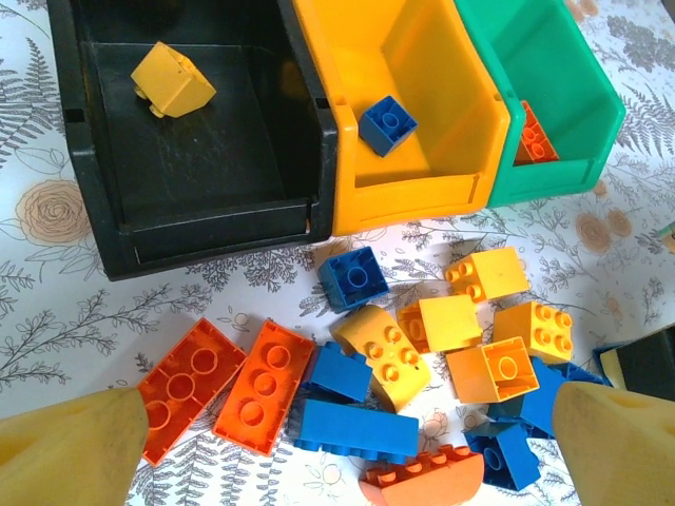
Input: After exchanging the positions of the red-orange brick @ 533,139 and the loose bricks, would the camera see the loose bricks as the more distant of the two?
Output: Yes
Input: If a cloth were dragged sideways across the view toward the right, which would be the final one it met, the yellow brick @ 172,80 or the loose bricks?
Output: The loose bricks
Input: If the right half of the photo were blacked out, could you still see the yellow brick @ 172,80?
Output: Yes
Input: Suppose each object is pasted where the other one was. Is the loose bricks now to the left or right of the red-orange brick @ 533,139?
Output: Right
